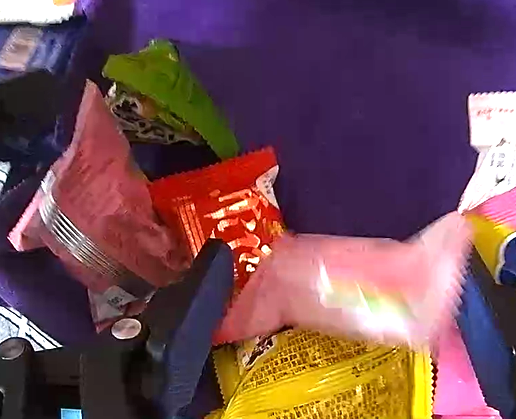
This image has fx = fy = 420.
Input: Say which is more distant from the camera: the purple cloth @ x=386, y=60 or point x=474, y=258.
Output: The purple cloth @ x=386, y=60
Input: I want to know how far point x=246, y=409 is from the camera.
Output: Around 4.5 in
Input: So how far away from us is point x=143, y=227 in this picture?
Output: Around 6.2 in
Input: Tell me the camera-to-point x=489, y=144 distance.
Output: Around 5.7 in
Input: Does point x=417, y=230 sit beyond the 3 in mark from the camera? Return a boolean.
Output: True
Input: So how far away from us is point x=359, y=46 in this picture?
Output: Around 7.1 in
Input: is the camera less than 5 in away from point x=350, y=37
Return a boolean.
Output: False
